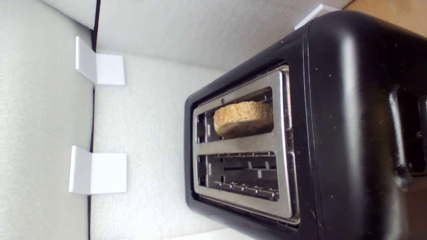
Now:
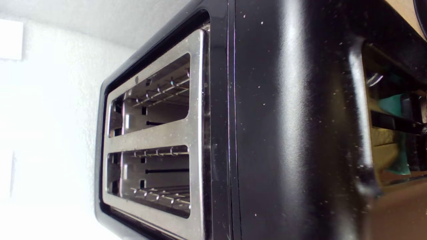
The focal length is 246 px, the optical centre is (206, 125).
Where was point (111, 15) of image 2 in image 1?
[187, 44]
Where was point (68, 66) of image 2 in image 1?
[157, 87]
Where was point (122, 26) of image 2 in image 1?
[194, 51]
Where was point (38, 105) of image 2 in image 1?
[140, 119]
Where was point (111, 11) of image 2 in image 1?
[188, 41]
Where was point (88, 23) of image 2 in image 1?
[169, 51]
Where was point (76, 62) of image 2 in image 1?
[162, 83]
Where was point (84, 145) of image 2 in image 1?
[173, 148]
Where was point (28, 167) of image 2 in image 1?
[138, 166]
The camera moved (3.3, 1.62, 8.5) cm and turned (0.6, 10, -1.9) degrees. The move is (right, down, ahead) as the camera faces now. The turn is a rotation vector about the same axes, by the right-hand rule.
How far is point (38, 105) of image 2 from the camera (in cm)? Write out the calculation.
In image 1: (140, 119)
Lens distortion: small
With the camera's turn undone = (140, 119) rotated by (-0.6, -10, 1.9) degrees = (91, 118)
Shift in x = 91 − 38 = 53 px
Pixels from centre = 91 − 206 = -115 px
Depth = (focal length × move right − pixels from centre × move ahead) ÷ shift = (246 × 3.3 − (-115) × 8.5) ÷ 53 = (811.8 − (-977.5)) ÷ 53 = 1789.3 ÷ 53 = 33.8 cm
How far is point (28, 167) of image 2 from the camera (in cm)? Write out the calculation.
In image 1: (138, 166)
Lens distortion: small
With the camera's turn undone = (138, 166) rotated by (-0.6, -10, 1.9) degrees = (87, 168)
Shift in x = 87 − 28 = 59 px
Pixels from centre = 87 − 206 = -119 px
Depth = (focal length × move right − pixels from centre × move ahead) ÷ shift = (246 × 3.3 − (-119) × 8.5) ÷ 59 = (811.8 − (-1011.5)) ÷ 59 = 1823.3 ÷ 59 = 30.9 cm
